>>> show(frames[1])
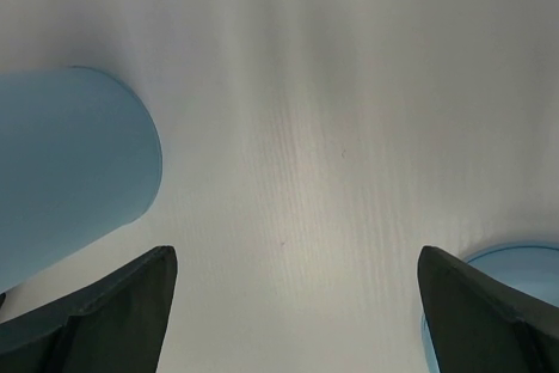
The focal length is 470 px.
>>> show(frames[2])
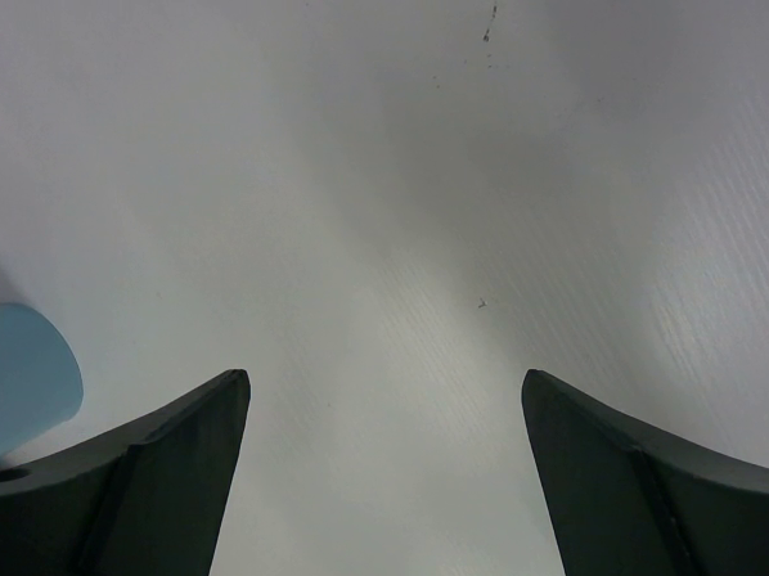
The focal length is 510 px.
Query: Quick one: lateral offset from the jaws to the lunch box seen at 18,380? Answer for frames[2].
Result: 25.6 cm left
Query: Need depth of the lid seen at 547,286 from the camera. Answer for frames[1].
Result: 21.9 cm
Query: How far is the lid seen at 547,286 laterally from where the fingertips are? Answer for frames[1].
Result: 11.8 cm right
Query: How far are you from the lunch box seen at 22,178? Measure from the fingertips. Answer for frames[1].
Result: 12.6 cm
